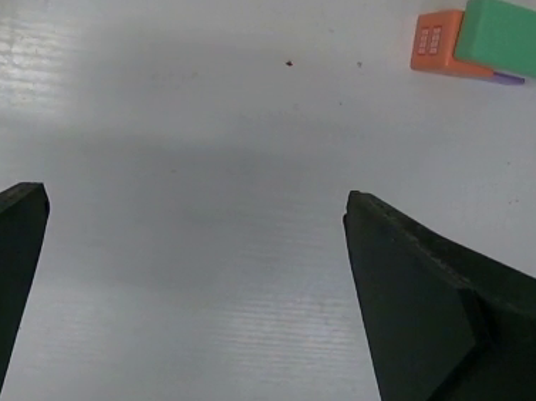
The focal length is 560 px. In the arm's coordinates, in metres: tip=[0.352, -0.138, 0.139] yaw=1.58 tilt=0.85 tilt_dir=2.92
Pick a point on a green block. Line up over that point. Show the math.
Green block: at (506, 37)
Spot straight below the gripper: (139, 156)
Offset right in the image: about 0.165 m
Offset up in the image: about 0.057 m
Image right, in the arm's axes = (cos(yaw), sin(yaw)) = (cos(1.58), sin(1.58)) = (-0.009, 1.000)
Image up, in the arm's axes = (-sin(yaw), cos(yaw)) = (-1.000, -0.009)
Move = offset right * image right + offset up * image up = 0.165 * (-0.009, 1.000) + 0.057 * (-1.000, -0.009) = (-0.058, 0.164) m
Target = tip + move = (0.352, -0.138) + (-0.058, 0.164) = (0.294, 0.026) m
Distance to move = sqrt((-0.058)^2 + 0.164^2) = 0.174 m
Lined up to begin with (within 0.02 m)? 0.174 >= 0.02, so no
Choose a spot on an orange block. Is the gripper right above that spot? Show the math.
Orange block: at (437, 27)
Spot straight below the gripper: (139, 156)
Offset right in the image: about 0.146 m
Offset up in the image: about 0.065 m
Image right, in the arm's axes = (cos(yaw), sin(yaw)) = (cos(1.58), sin(1.58)) = (-0.009, 1.000)
Image up, in the arm's axes = (-sin(yaw), cos(yaw)) = (-1.000, -0.009)
Move = offset right * image right + offset up * image up = 0.146 * (-0.009, 1.000) + 0.065 * (-1.000, -0.009) = (-0.066, 0.145) m
Target = tip + move = (0.352, -0.138) + (-0.066, 0.145) = (0.286, 0.007) m
Distance to move = sqrt((-0.066)^2 + 0.145^2) = 0.159 m
Lined up (within 0.02 m)? 0.159 >= 0.02, so no
